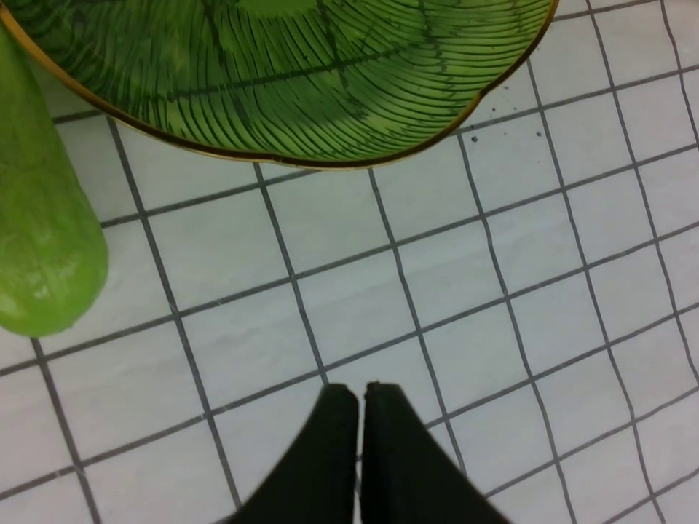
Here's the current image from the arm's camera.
- depth check: the spot at x=92, y=220 vs the spot at x=250, y=286, which is farther
(A) the spot at x=250, y=286
(B) the spot at x=92, y=220
- (A)
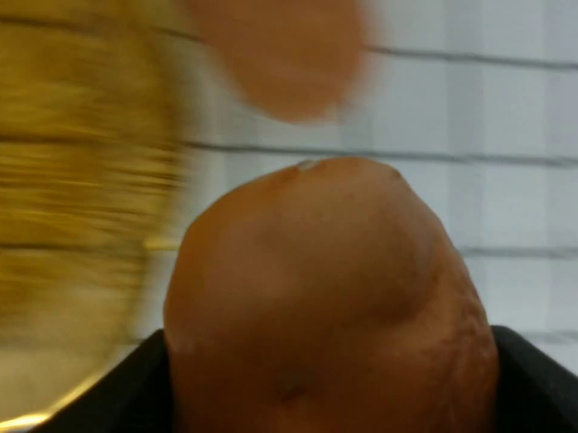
- depth check: the spot at x=571, y=26 vs the spot at x=14, y=197, which is farther
(A) the spot at x=571, y=26
(B) the spot at x=14, y=197
- (A)
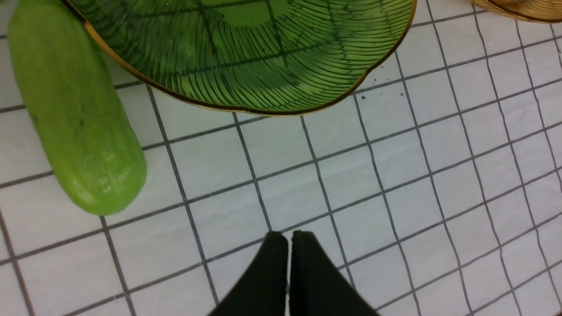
- depth check: the spot at x=476, y=44 vs the spot at x=304, y=211, which is farther
(A) the spot at x=476, y=44
(B) the spot at x=304, y=211
- (A)
